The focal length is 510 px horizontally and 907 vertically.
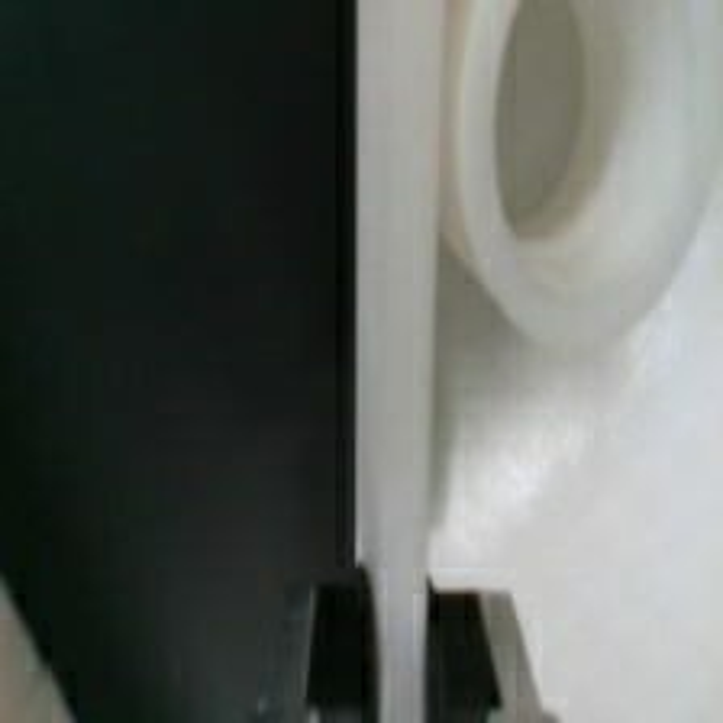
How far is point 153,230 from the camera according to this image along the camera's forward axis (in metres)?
0.096

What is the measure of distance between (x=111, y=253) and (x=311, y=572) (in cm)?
5.4

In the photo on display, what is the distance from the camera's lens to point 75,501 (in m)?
0.104

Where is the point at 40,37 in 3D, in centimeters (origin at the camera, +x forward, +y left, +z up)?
(8.9, 5.7, 3.1)

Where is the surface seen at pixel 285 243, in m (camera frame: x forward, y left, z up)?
(0.099, 0.016, 0.012)

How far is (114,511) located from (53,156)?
1.60 inches

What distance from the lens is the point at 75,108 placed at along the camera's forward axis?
0.092 meters

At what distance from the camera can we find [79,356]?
0.099 m

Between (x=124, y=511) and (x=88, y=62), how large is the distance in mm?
49

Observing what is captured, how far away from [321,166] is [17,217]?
5.6 cm

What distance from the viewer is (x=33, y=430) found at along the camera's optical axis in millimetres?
101

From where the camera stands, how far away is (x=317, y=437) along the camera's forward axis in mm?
106

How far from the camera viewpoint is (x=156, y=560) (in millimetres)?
107

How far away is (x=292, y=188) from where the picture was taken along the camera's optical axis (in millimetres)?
97

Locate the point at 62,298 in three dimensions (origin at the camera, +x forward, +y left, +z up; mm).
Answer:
(97, 58, 6)

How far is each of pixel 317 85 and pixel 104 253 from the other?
0.144ft

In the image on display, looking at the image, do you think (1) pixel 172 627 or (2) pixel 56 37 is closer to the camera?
(2) pixel 56 37

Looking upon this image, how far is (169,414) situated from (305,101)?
44 millimetres

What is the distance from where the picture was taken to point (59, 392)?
0.329ft
